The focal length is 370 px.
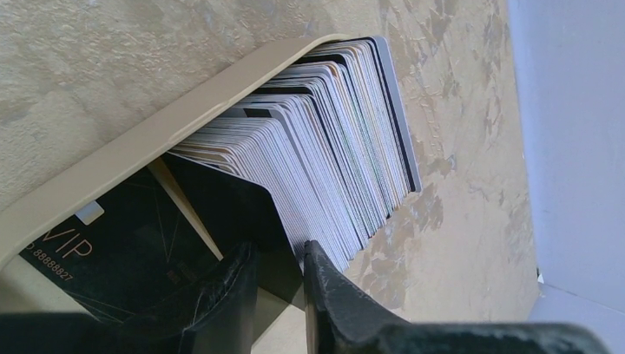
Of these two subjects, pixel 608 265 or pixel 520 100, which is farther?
pixel 608 265

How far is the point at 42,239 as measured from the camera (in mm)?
130

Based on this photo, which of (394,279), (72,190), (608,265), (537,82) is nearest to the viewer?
(72,190)

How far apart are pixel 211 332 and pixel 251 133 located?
0.07 m

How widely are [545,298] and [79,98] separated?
2.933 feet

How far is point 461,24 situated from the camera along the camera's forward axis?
31.0cm

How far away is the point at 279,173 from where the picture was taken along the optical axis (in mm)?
130

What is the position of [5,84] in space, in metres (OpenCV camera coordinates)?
(-0.101, -0.030, 0.118)

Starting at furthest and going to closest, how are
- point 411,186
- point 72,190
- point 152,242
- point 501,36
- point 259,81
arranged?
point 501,36
point 411,186
point 152,242
point 259,81
point 72,190

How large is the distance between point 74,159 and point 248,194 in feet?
0.23

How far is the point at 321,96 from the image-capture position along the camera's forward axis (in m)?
0.14

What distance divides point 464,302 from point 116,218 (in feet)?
1.44

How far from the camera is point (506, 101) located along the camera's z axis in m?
0.41

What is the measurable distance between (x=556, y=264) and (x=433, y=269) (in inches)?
18.36

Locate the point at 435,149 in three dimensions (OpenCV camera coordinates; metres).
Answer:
(0.106, -0.023, 0.325)

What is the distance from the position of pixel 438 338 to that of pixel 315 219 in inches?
4.59

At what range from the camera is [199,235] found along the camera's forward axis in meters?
0.17

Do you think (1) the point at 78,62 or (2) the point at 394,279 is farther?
(2) the point at 394,279

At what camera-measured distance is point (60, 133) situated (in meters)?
0.13

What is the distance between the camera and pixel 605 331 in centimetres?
69.1

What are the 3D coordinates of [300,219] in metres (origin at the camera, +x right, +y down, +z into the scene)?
(-0.005, 0.016, 0.142)

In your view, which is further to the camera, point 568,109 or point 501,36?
point 568,109

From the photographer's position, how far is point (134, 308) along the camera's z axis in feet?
0.53
